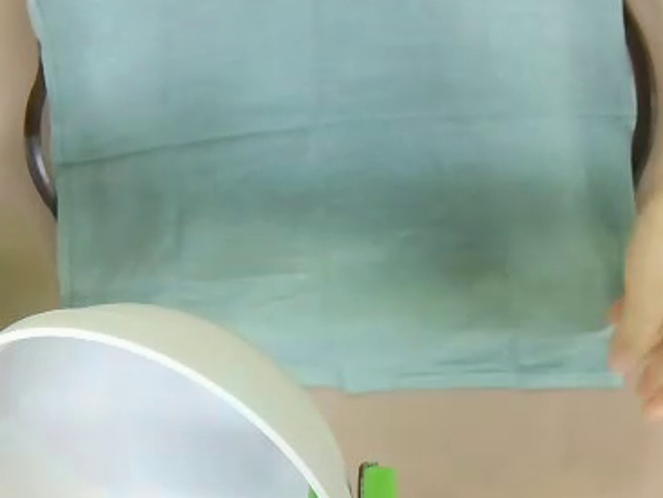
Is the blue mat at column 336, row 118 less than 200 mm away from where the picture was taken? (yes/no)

no

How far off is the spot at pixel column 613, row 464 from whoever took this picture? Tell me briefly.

Depth: 424 mm.

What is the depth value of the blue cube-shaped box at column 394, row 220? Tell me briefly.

I don't see the blue cube-shaped box anywhere in the frame.

